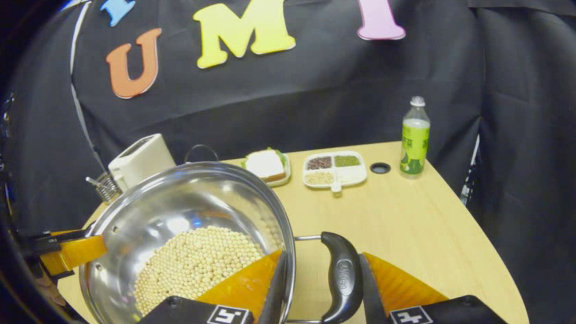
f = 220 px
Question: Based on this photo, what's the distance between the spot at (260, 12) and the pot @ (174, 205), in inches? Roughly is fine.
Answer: 31 inches.

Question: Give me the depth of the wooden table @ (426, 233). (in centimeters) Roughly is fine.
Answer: 32 centimeters.

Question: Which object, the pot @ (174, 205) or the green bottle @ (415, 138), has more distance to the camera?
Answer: The green bottle.

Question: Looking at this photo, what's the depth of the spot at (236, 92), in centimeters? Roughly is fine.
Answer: 77 centimeters.

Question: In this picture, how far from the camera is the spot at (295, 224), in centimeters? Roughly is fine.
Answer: 43 centimeters.

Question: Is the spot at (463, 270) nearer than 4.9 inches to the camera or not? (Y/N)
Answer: N.

